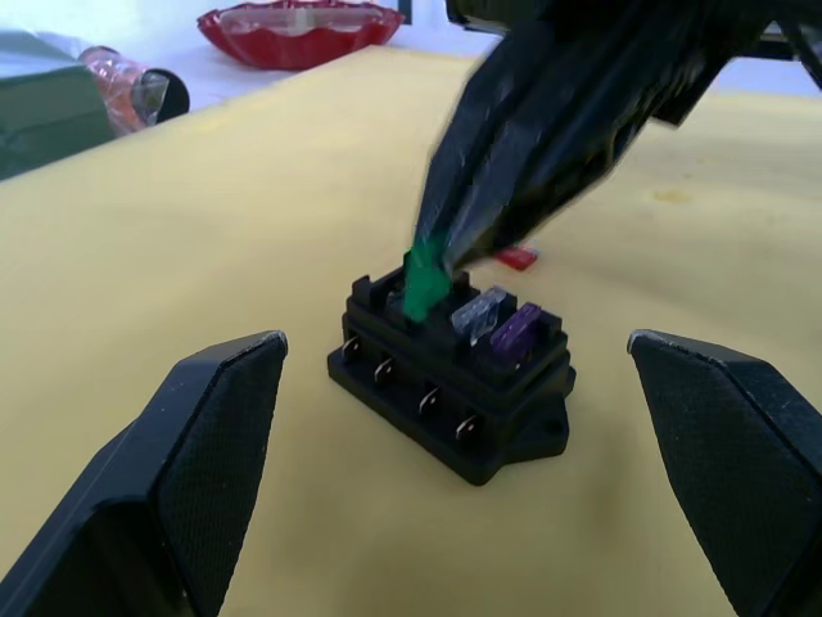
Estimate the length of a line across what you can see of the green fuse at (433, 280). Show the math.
Real size ≈ 1.3 cm
Opposite edges: (403, 280), (451, 280)
Size in pixels = 451 − 403 = 48 px
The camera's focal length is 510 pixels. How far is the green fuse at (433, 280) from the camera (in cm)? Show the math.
Depth = focal length × real size ÷ size in pixels = 510 × 1.3 ÷ 48 = 13.8 cm
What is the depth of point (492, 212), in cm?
10.2
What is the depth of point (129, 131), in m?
0.394
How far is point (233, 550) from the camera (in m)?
0.073
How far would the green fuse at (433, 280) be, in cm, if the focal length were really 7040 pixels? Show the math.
Depth = focal length × real size ÷ size in pixels = 7040 × 1.3 ÷ 48 = 190.7 cm
